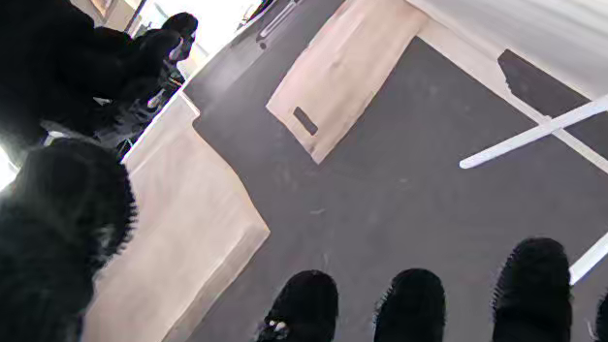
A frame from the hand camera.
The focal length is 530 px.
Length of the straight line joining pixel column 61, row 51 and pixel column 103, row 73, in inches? It comes to 1.1 inches.
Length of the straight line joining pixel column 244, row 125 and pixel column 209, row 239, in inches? It comes to 9.9 inches.
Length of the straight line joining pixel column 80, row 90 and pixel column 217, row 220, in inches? It comes to 32.4 inches.
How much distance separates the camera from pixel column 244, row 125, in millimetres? 1145 millimetres.
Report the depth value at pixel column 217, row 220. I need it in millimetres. That's 1105 millimetres.
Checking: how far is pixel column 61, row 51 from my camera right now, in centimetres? I'd estimate 29.9 centimetres.
